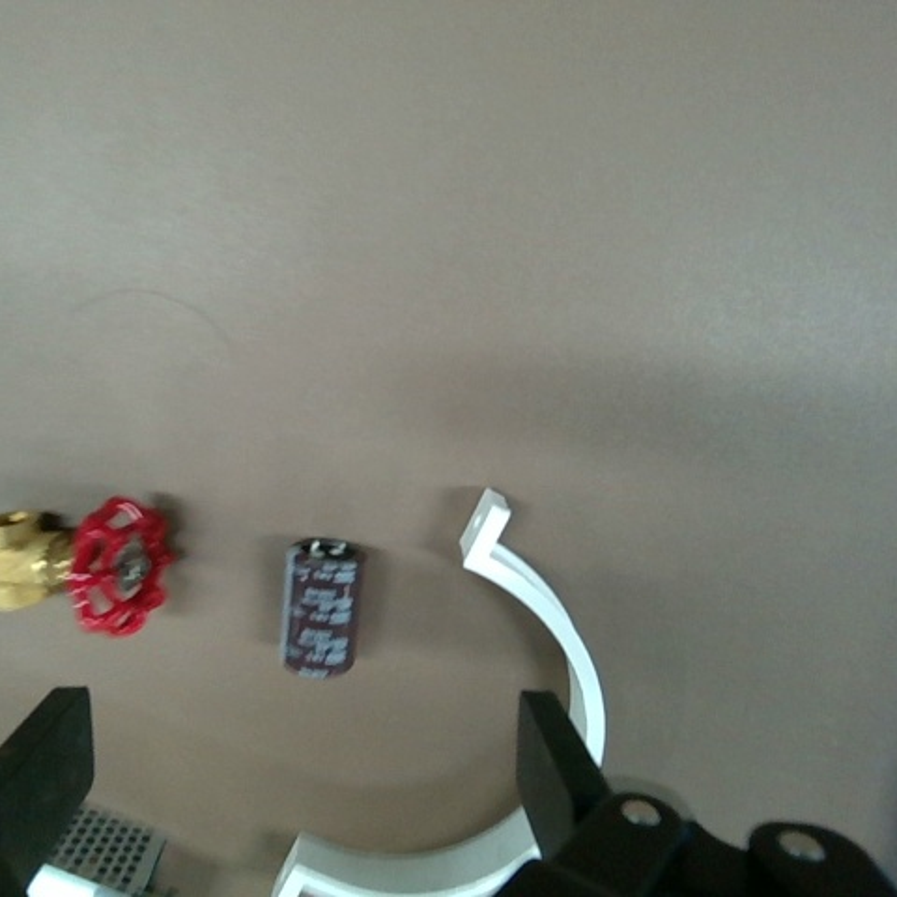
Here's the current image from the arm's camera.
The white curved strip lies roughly 13.3 cm from the fingertips.
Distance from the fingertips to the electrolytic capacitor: 10.5 cm.
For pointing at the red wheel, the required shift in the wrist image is up.
